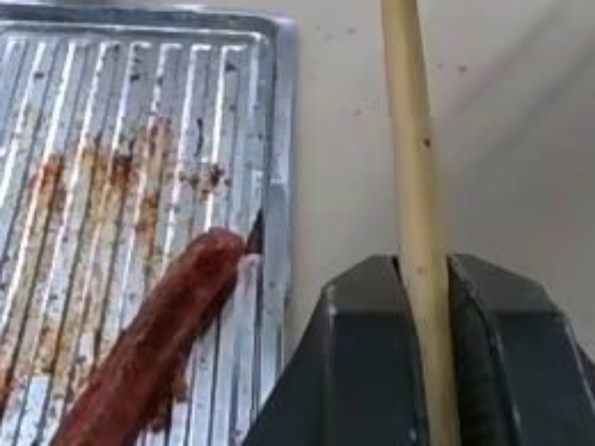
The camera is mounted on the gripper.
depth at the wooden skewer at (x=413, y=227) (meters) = 0.09
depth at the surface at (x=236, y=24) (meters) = 0.38
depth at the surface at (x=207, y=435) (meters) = 0.26
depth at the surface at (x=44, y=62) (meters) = 0.38
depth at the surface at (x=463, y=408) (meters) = 0.08
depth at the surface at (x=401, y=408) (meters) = 0.07
